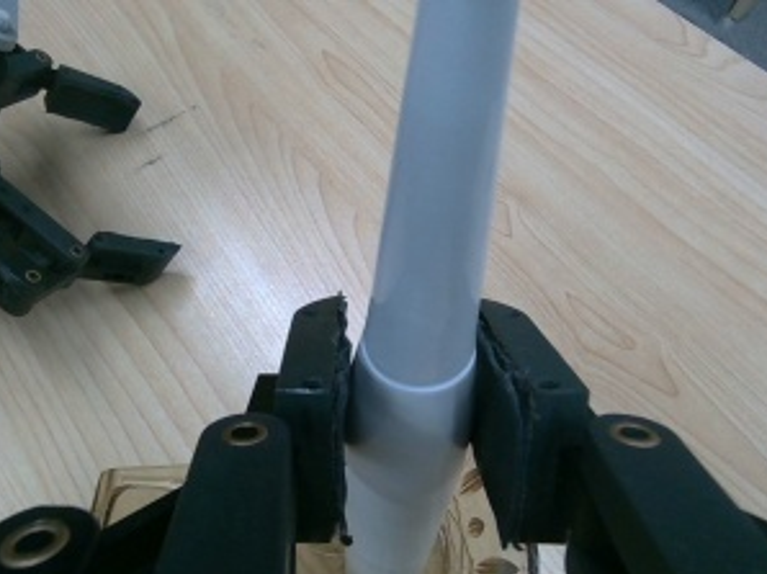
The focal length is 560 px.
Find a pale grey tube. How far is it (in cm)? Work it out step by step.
Pixel: (443, 194)
Endpoints: (370, 298), (478, 311)
Span in the image = sqrt((478 - 370)^2 + (311 - 298)^2) = 109 px
Actual span: about 1.6 cm
Depth = focal length * actual span / span in the image = 560 * 1.6 / 109 = 8.2 cm
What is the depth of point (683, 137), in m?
0.290
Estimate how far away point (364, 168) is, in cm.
28.5
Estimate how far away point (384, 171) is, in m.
0.284
